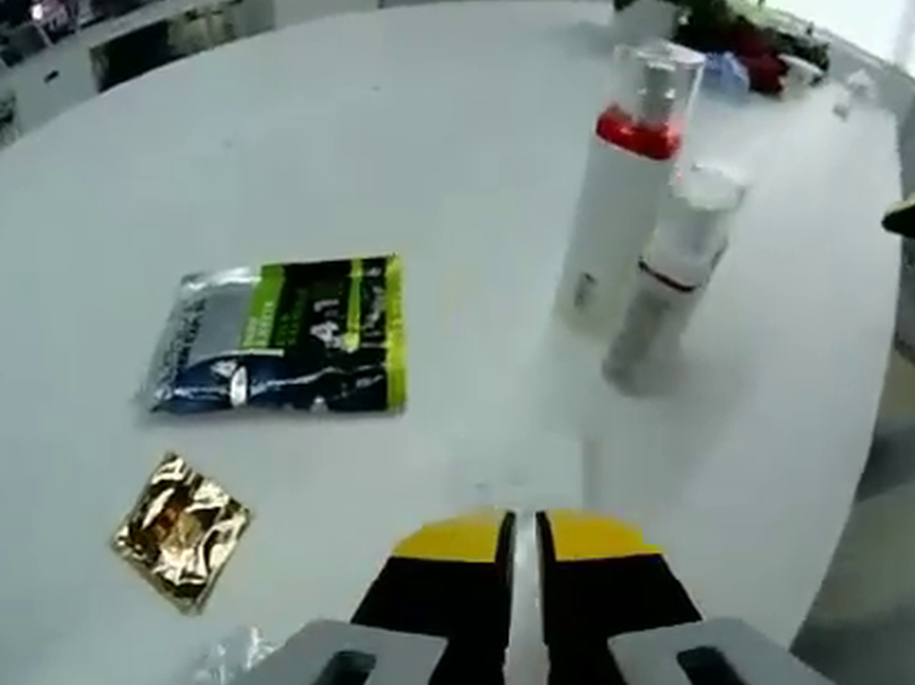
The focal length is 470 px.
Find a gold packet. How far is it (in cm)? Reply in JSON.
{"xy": [184, 527], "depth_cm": 13.3}
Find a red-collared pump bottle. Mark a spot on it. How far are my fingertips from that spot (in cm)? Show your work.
Where the fingertips would meet: at (499, 491), depth ≈ 12.4 cm
Red-collared pump bottle: at (634, 143), depth ≈ 14.3 cm
Ahead = object depth - fingertip depth = 14.3 - 12.4 = 1.9 cm
Right of the fingertips ≈ 4.4 cm
Down from the fingertips ≈ -10.4 cm
Total distance = sqrt(ahead^2 + right^2 + down^2) = sqrt(1.9^2 + 4.4^2 + (-10.4)^2) = 11.5 cm
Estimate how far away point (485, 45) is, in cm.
31.5
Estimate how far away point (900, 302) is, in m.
0.228
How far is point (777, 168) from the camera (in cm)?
27.6
